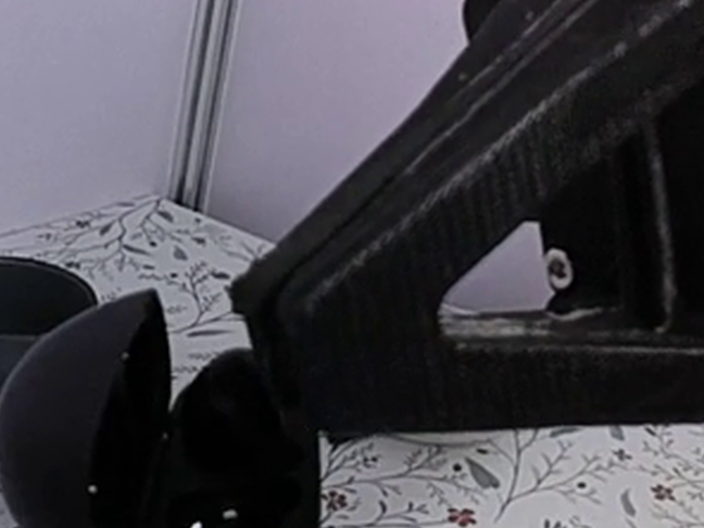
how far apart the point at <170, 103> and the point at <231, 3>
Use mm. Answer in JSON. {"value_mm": 122}
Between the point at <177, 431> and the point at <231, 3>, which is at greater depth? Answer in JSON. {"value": "point at <231, 3>"}
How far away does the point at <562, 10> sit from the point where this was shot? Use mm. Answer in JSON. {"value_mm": 94}
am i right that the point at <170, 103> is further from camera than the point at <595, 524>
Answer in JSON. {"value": true}
